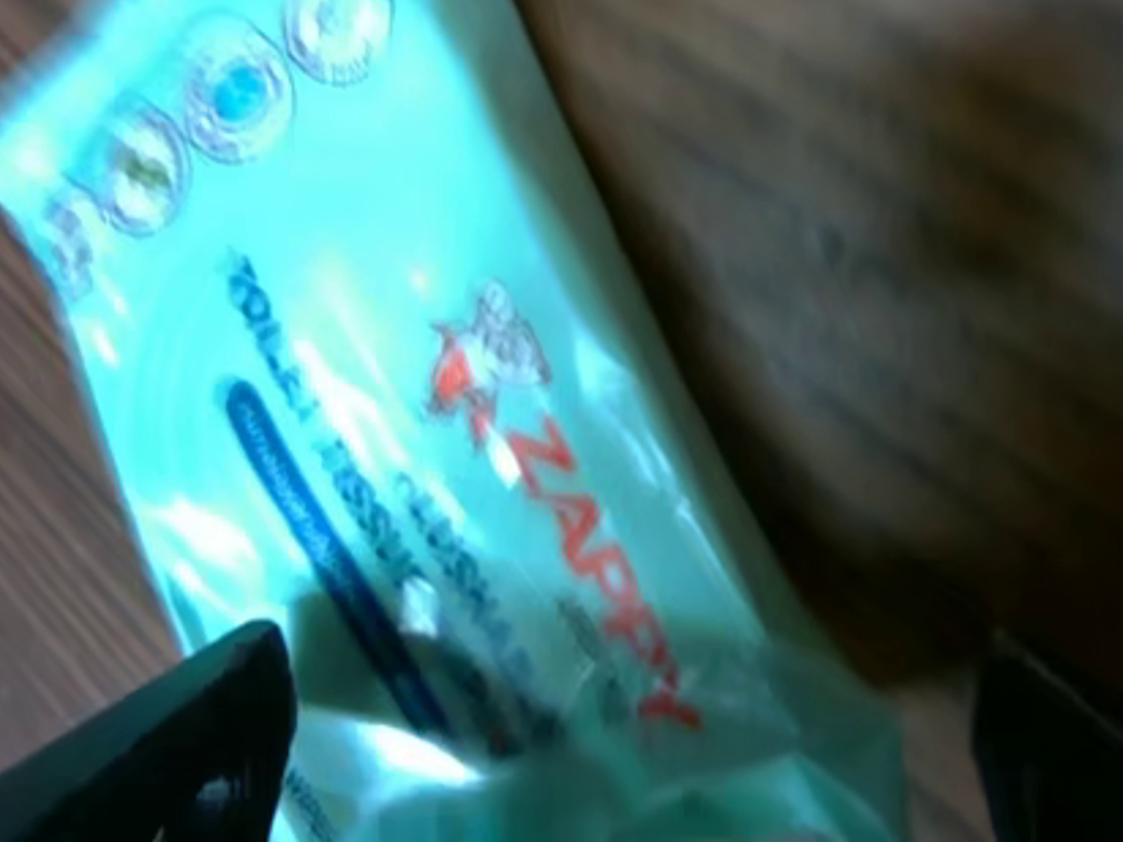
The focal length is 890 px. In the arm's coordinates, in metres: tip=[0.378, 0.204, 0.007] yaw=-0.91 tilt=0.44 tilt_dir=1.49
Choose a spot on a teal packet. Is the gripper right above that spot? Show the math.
Teal packet: at (423, 478)
Spot straight below the gripper: (627, 671)
Offset right in the picture ~ -0.018 m
Offset up in the picture ~ 0.022 m
Picture right, in the arm's axes = (cos(yaw), sin(yaw)) = (cos(-0.91), sin(-0.91)) = (0.614, -0.790)
Picture up, in the arm's axes = (-sin(yaw), cos(yaw)) = (0.790, 0.614)
Move = offset right * picture right + offset up * picture up = -0.018 * (0.614, -0.790) + 0.022 * (0.790, 0.614) = (0.006, 0.028) m
New position = tip + move = (0.378, 0.204) + (0.006, 0.028) = (0.384, 0.232) m
Length of the move = sqrt(0.006**2 + 0.028**2) = 0.029 m
Lined up (within 0.02 m)? 0.029 >= 0.02, so no
